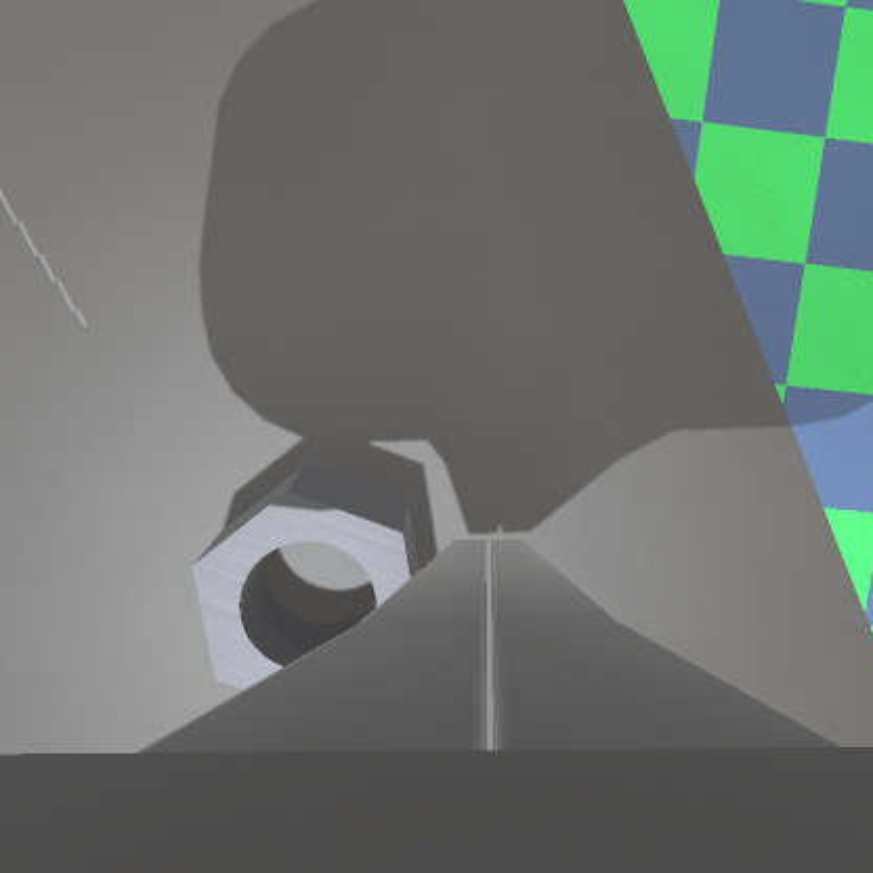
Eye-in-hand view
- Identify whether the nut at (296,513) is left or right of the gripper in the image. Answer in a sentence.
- The nut at (296,513) is positioned to the gripper's left.
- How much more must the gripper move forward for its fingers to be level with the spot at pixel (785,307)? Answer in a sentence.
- The approach depth from the fingertips to the spot at pixel (785,307) is about 1.9 centimeters.
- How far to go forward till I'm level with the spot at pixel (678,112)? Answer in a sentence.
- Along the tool axis, the spot at pixel (678,112) sits beyond the tool tip by 1.8 centimeters.
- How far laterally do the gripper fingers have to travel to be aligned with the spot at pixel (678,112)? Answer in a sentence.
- The side offset from the fingertips to the spot at pixel (678,112) works out to 3.8 centimeters right.
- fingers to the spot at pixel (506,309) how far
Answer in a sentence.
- The distance separating the spot at pixel (506,309) from the fingertips is 5.1 centimeters.
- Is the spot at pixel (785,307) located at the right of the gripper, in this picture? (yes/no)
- Yes
